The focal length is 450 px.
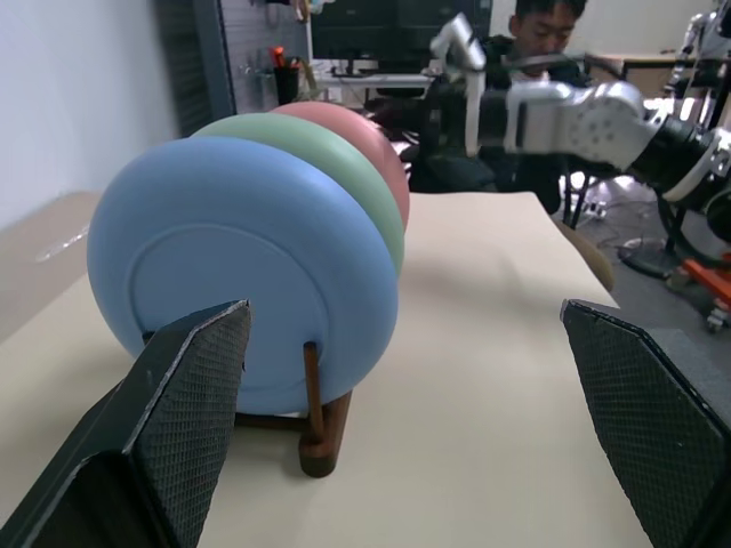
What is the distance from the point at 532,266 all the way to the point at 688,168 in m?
0.20

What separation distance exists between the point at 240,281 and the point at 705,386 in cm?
21.2

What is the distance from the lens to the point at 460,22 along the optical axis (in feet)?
1.28

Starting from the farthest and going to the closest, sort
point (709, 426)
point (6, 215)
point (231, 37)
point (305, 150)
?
1. point (231, 37)
2. point (6, 215)
3. point (305, 150)
4. point (709, 426)

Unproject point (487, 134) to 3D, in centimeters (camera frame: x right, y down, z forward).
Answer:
(10.8, -13.1, 40.5)

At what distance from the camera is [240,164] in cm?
21.6

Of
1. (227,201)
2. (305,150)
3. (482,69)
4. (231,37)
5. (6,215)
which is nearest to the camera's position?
(227,201)

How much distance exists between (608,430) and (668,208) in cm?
41.9

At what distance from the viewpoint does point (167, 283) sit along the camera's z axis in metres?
0.25

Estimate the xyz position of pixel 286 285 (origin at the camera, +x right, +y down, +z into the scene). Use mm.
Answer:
(-43, 4, 238)

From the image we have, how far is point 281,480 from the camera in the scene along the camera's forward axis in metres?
0.28

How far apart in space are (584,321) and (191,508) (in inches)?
3.16

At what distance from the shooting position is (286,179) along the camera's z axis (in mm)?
218

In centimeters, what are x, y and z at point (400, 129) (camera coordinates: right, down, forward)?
(3.2, -14.4, 43.4)

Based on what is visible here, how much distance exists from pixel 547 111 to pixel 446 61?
0.332 ft

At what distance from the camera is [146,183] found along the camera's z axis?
224 mm

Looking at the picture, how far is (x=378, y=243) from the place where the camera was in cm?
24.3

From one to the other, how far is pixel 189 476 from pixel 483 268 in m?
0.49

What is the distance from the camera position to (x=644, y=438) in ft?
0.24

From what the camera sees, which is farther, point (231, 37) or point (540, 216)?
point (231, 37)

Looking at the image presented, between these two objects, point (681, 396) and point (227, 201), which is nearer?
point (681, 396)

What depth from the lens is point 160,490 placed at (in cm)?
6.0

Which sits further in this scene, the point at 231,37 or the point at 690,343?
the point at 231,37
